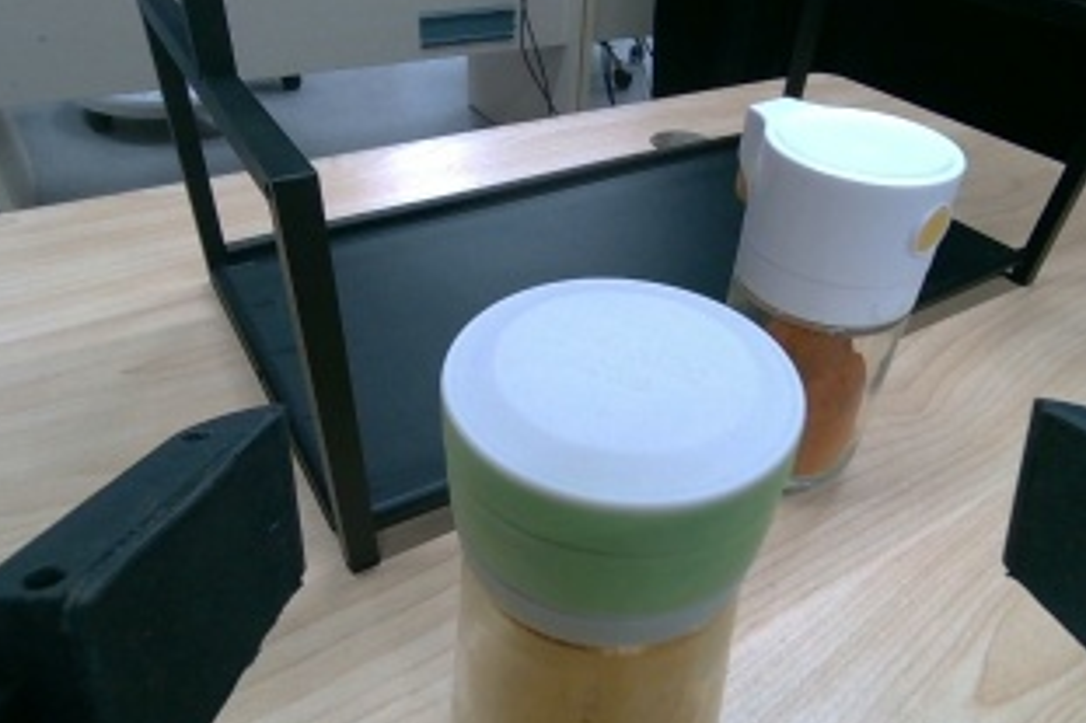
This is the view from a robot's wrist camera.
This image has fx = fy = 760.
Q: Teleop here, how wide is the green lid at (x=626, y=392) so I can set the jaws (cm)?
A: 5.2 cm
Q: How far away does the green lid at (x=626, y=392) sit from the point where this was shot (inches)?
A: 4.8 in
